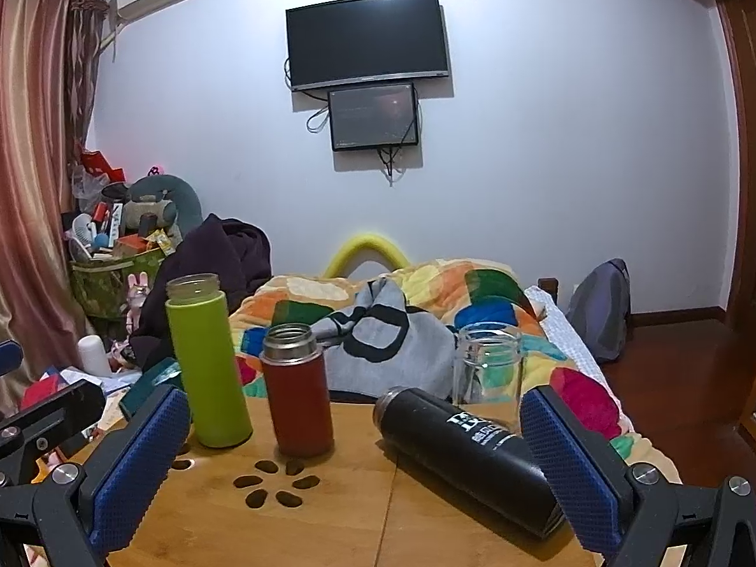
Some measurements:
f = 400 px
Which way, right or left in the image, would the black cup seen at (466, 453) be shoved if the shorter red cup seen at (295, 392) were pushed straight into it?
=> Right
To spot the tall green cup seen at (208, 364) near the end of an edge-to-edge sweep of the photo, should the sweep begin at the left or right edge?
=> Right
If the image is revealed gradually from the bottom up, which of the black cup seen at (466, 453) or the tall green cup seen at (208, 364) appears last?
=> The tall green cup
If the photo were rotated 90 degrees counterclockwise, would the black cup seen at (466, 453) appear below or above the shorter red cup seen at (295, 392)?
=> Above
For the slowest grab of the tall green cup seen at (208, 364), should the gripper parked at the left or right edge of the picture be used?
=> Right
